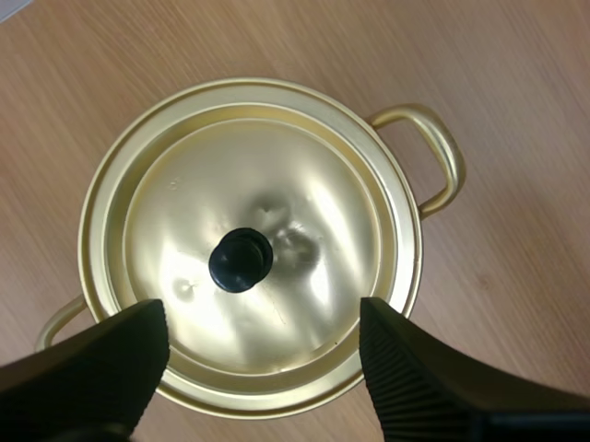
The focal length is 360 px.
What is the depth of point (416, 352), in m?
0.08
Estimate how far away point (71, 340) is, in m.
0.09
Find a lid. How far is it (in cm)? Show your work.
Pixel: (267, 174)
Opposite edges: (94, 174), (415, 299)
Span in pixels = √((415 − 94)² + (299 − 174)²) = 344 px
Physical span ≈ 17.1 cm
Depth = focal length × physical span / span in pixels = 360 × 17.1 / 344 = 17.9 cm
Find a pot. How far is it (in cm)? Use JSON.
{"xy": [89, 221], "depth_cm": 18.0}
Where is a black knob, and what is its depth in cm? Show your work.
Pixel: (241, 261)
Opposite edges: (220, 240), (260, 280)
Span in pixels = √((260 − 220)² + (280 − 240)²) = 57 px
Physical span ≈ 2.5 cm
Depth = focal length × physical span / span in pixels = 360 × 2.5 / 57 = 15.8 cm
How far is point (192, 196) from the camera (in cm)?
18.3
